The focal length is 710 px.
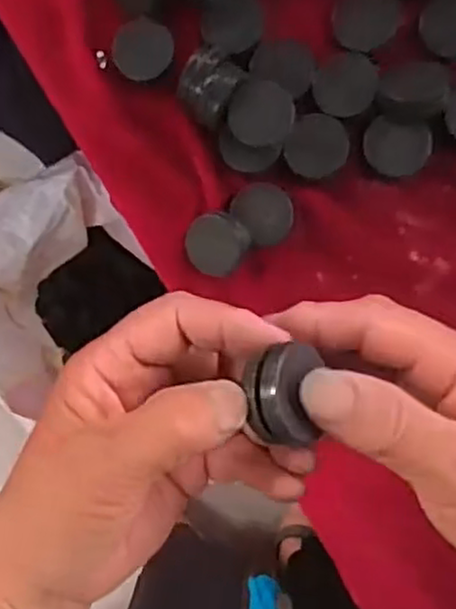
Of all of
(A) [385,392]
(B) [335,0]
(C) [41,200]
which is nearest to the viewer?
(A) [385,392]

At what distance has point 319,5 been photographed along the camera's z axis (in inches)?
15.03

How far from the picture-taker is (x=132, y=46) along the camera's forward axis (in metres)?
0.385

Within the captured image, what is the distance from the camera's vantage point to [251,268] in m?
0.397

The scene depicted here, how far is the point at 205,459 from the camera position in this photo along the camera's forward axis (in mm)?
266

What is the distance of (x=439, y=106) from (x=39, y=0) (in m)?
0.226

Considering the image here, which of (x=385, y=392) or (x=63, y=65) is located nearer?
(x=385, y=392)

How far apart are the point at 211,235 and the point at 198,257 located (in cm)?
1.4

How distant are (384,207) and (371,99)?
0.055 m

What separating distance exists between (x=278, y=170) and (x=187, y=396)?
0.645ft

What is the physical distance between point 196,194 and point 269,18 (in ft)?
0.318

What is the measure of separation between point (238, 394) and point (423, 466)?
0.201 feet

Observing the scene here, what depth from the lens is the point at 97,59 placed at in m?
0.400

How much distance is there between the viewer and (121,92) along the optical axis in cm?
39.7

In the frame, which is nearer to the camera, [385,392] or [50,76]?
[385,392]

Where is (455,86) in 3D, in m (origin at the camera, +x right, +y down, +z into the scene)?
(0.113, -0.108, 0.374)

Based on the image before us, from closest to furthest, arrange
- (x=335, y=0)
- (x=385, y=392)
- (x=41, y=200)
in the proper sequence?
(x=385, y=392), (x=335, y=0), (x=41, y=200)

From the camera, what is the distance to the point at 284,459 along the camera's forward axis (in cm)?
23.9

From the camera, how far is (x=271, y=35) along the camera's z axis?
383 mm

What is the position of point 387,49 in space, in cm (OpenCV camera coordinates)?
(8.0, -12.9, 37.8)

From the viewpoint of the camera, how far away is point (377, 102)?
37.7cm

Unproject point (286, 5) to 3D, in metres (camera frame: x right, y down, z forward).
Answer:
(0.029, -0.154, 0.382)
